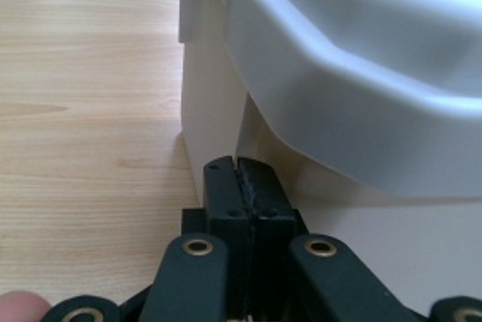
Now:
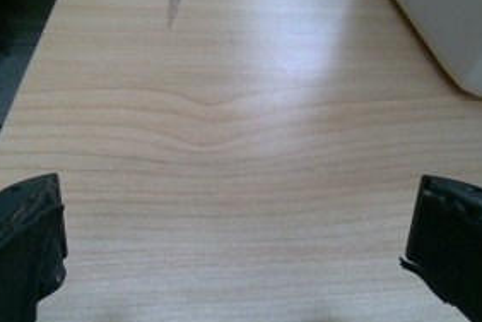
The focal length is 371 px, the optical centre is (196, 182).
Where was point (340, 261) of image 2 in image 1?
out of view
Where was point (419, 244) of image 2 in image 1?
on the gripper
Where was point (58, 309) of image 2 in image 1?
out of view
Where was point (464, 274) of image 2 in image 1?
on the gripper
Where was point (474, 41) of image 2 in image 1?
hidden
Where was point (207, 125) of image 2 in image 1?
out of view
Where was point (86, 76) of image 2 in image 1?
out of view
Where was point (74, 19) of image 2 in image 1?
out of view
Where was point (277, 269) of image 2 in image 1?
out of view
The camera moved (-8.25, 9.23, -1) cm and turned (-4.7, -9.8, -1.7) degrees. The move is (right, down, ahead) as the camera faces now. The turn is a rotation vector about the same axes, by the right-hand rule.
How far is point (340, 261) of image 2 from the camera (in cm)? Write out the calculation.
Match in image 1: out of view, so can't triangulate
Estimated depth ≈ 12.5 cm
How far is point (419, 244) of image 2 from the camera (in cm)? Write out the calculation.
Match in image 1: it moves with the camera, so can't triangulate
Estimated depth ≈ 8.7 cm
